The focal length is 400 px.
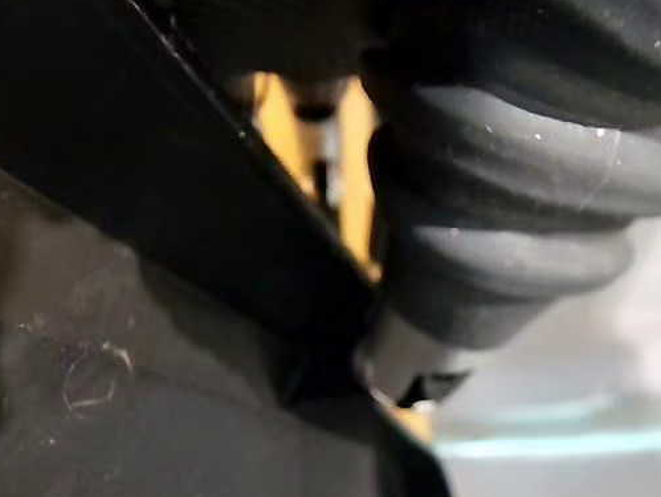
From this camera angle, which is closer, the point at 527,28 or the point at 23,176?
the point at 527,28

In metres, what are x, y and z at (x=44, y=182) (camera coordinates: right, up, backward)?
(-0.053, 0.012, -0.077)

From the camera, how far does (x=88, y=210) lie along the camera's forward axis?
8.2 cm

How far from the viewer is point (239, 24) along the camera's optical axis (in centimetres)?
9.8

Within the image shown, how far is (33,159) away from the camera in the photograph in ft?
0.246

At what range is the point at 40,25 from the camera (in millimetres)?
66

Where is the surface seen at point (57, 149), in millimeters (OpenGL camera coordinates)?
(-49, 18, -76)

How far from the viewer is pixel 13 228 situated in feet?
0.242

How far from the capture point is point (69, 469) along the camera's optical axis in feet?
0.215

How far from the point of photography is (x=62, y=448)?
66 mm

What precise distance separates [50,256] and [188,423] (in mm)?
44

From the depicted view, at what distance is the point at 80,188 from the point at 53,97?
1.6cm

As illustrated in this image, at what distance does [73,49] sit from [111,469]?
72mm

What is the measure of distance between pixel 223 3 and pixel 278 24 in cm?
1.3

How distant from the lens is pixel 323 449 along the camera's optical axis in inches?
4.53

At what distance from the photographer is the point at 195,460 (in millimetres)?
84

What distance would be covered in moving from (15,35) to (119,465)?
74mm

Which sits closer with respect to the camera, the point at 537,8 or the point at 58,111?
the point at 537,8

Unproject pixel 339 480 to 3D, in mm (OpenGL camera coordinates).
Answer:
(3, -72, -117)
